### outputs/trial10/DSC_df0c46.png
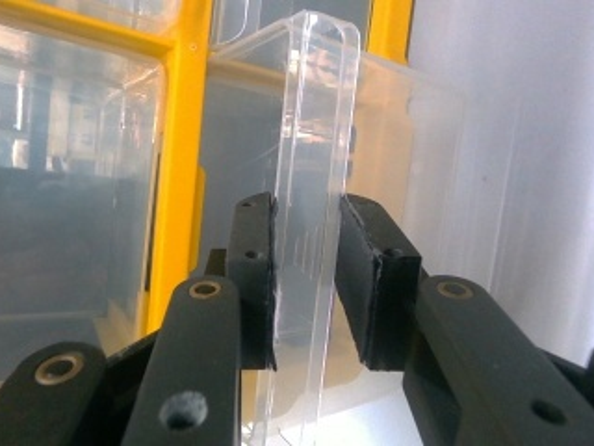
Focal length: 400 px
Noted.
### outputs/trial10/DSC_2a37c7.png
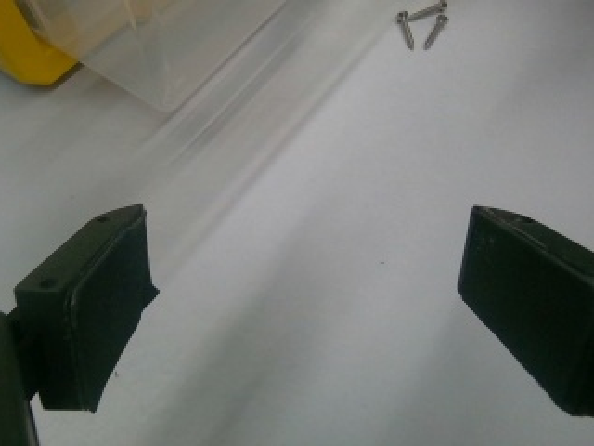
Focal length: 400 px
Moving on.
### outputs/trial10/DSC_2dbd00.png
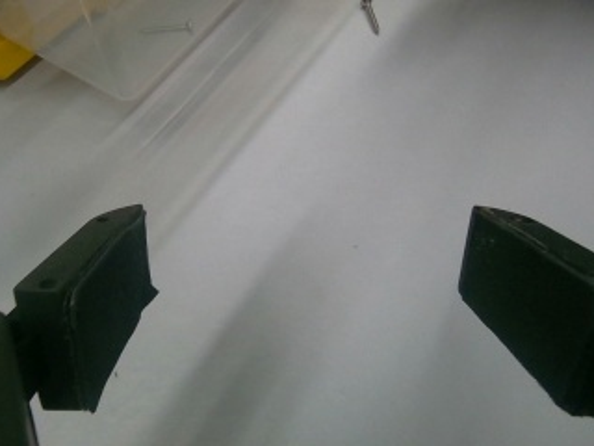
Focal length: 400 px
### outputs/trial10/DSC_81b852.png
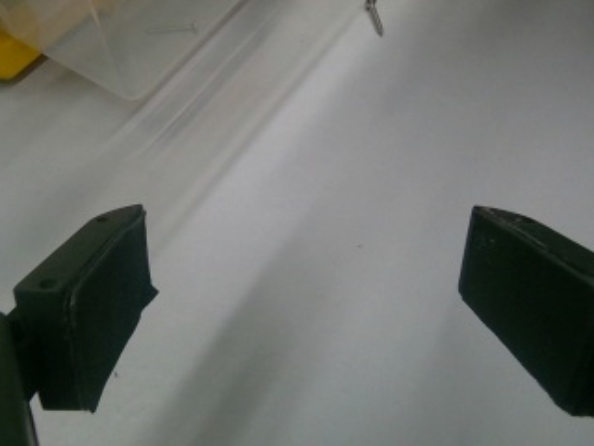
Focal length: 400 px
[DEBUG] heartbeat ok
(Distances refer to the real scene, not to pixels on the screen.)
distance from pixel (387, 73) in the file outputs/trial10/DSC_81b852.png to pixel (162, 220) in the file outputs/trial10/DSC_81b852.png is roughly 14.0 centimeters
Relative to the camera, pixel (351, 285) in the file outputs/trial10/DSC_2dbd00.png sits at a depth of 16.5 centimeters.
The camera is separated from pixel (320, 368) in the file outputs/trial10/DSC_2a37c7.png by 15.3 centimeters.
